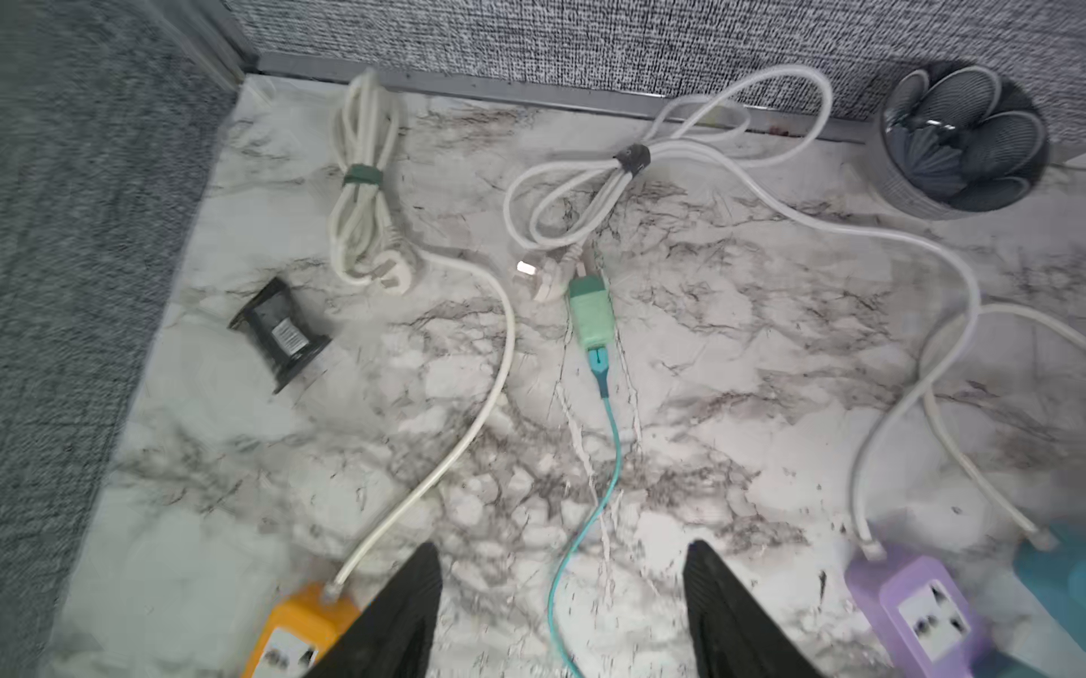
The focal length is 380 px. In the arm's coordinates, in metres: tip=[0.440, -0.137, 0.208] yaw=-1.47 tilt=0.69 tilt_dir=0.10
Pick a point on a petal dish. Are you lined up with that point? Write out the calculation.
Petal dish: at (964, 137)
Going straight down, the gripper lands at: (554, 478)
Offset right in the picture ≈ 0.314 m
Offset up in the picture ≈ 0.237 m
Picture right, in the arm's axes = (cos(yaw), sin(yaw)) = (cos(-1.47), sin(-1.47)) = (0.101, -0.995)
Picture up, in the arm's axes = (-sin(yaw), cos(yaw)) = (0.995, 0.101)
Move = offset right × picture right + offset up × picture up = 0.314 × (0.101, -0.995) + 0.237 × (0.995, 0.101) = (0.268, -0.288) m
Goal = tip + move = (0.440, -0.137) + (0.268, -0.288) = (0.708, -0.425) m
Length of the move = √(0.268² + (-0.288)²) = 0.393 m
Lined up (within 0.02 m)? 0.393 ≥ 0.02, so no
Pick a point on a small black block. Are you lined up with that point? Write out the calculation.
Small black block: at (278, 331)
Going straight down, the gripper lands at: (554, 478)
Offset right in the picture ≈ -0.210 m
Offset up in the picture ≈ 0.104 m
Picture right, in the arm's axes = (cos(yaw), sin(yaw)) = (cos(-1.47), sin(-1.47)) = (0.101, -0.995)
Picture up, in the arm's axes = (-sin(yaw), cos(yaw)) = (0.995, 0.101)
Move = offset right × picture right + offset up × picture up = -0.210 × (0.101, -0.995) + 0.104 × (0.995, 0.101) = (0.082, 0.219) m
Goal = tip + move = (0.440, -0.137) + (0.082, 0.219) = (0.522, 0.082) m
Length of the move = √(0.082² + 0.219²) = 0.234 m
Lined up (within 0.02 m)? 0.234 ≥ 0.02, so no
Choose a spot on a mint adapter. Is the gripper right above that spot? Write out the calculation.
Mint adapter: at (590, 315)
Going straight down, the gripper lands at: (554, 478)
Offset right in the picture ≈ 0.027 m
Offset up in the picture ≈ 0.110 m
Picture right, in the arm's axes = (cos(yaw), sin(yaw)) = (cos(-1.47), sin(-1.47)) = (0.101, -0.995)
Picture up, in the arm's axes = (-sin(yaw), cos(yaw)) = (0.995, 0.101)
Move = offset right × picture right + offset up × picture up = 0.027 × (0.101, -0.995) + 0.110 × (0.995, 0.101) = (0.112, -0.016) m
Goal = tip + move = (0.440, -0.137) + (0.112, -0.016) = (0.552, -0.153) m
Length of the move = √(0.112² + (-0.016)²) = 0.113 m
Lined up (within 0.02 m)? 0.113 ≥ 0.02, so no
